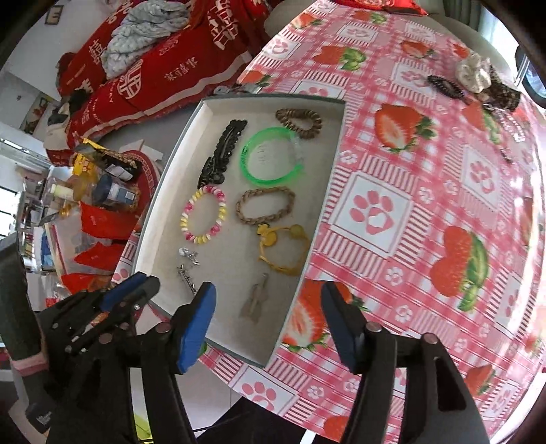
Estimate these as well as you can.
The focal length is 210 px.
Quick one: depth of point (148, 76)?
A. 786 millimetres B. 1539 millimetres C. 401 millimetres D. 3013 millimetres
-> A
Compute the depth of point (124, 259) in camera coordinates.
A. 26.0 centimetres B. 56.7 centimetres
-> A
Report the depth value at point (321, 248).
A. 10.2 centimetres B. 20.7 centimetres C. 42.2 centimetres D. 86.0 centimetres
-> B
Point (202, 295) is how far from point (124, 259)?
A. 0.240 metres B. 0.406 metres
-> A
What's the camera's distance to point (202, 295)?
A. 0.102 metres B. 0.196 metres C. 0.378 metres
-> A
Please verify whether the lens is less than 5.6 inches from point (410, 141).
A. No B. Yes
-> A
